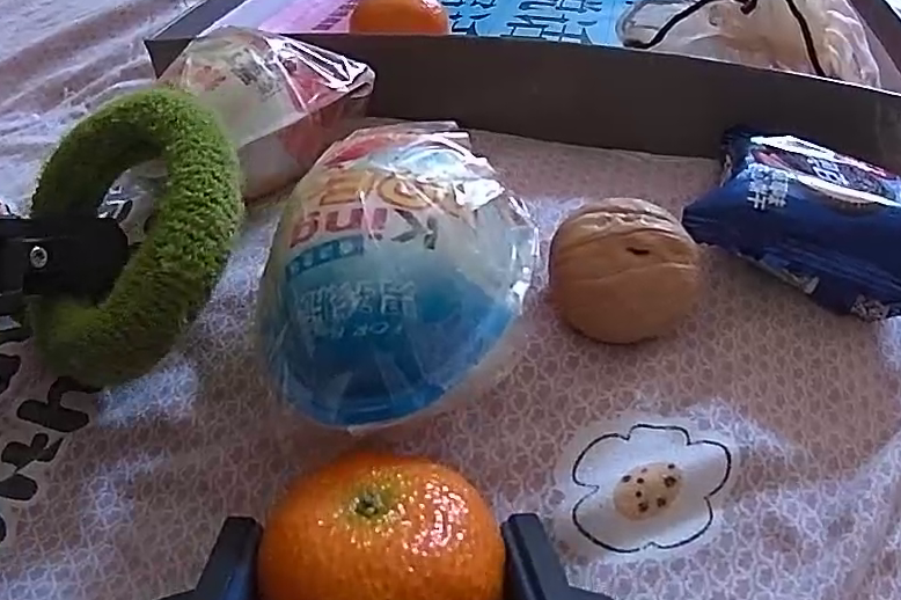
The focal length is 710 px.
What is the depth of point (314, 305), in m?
0.118
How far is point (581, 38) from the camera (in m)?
0.274
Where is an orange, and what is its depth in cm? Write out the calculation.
Location: (382, 558)
Edge pixels: (258, 555), (502, 592)
Span in pixels = sqrt((502 - 258)^2 + (592 - 555)^2) = 247 px
Real span ≈ 3.8 cm
Depth = focal length * real span / span in pixels = 710 * 3.8 / 247 = 10.9 cm
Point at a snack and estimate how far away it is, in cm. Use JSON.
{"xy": [820, 219], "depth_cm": 13.9}
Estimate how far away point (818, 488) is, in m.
0.122
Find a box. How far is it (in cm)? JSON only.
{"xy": [530, 88], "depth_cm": 21.5}
